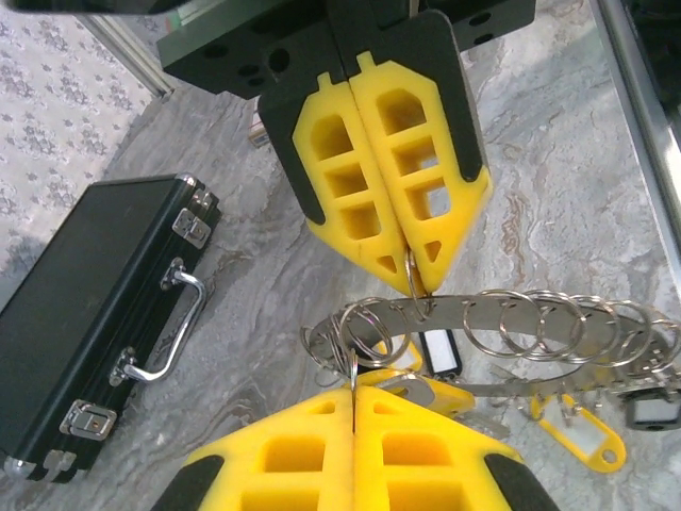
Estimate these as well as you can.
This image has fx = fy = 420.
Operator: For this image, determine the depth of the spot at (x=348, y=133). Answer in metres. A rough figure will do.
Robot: The camera sees the spot at (x=348, y=133) at a depth of 0.11 metres.
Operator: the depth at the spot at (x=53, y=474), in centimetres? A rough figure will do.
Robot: The spot at (x=53, y=474) appears at a camera distance of 33 centimetres.
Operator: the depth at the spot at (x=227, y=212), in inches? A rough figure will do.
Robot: The spot at (x=227, y=212) lies at roughly 19 inches from the camera.
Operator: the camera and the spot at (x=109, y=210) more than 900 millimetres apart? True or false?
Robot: False.
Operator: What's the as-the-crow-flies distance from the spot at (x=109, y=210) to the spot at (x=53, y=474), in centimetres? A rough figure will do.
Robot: Between the spot at (x=109, y=210) and the spot at (x=53, y=474), the distance is 27 centimetres.
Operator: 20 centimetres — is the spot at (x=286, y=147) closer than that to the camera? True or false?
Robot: True.
